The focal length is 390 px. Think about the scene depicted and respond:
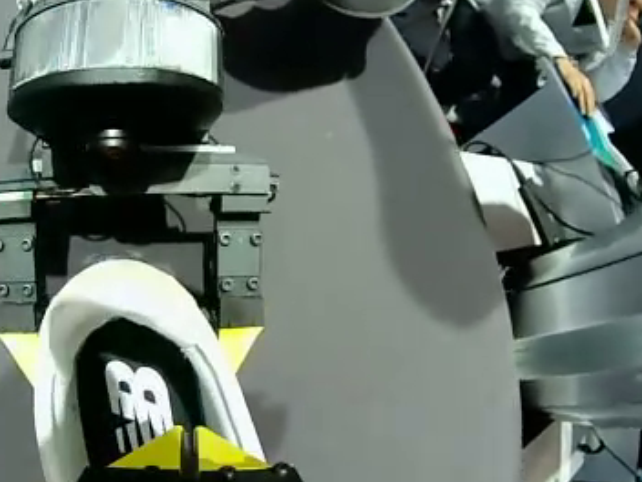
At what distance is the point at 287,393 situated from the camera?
0.734 feet

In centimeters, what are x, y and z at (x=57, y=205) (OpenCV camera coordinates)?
(-15.5, -2.6, 19.3)

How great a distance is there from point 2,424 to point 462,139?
5.043 feet

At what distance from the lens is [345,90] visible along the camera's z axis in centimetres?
33.6

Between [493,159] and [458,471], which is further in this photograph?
[493,159]

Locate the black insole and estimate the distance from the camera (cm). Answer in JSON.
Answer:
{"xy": [126, 389], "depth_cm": 14.8}

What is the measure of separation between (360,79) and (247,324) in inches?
10.94

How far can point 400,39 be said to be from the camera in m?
0.421

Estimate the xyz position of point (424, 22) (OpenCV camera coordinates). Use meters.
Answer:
(0.551, -1.008, 1.569)

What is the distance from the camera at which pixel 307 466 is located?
0.215 meters

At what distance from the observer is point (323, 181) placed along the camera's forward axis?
28.7 centimetres

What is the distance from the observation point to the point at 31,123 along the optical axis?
8.4 cm

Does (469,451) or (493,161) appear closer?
(469,451)

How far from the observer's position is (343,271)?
27.0cm

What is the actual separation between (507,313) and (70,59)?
388mm

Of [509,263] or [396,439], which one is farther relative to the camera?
[509,263]

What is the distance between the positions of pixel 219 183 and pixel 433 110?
314 mm

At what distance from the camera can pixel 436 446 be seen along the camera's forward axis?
0.876 feet
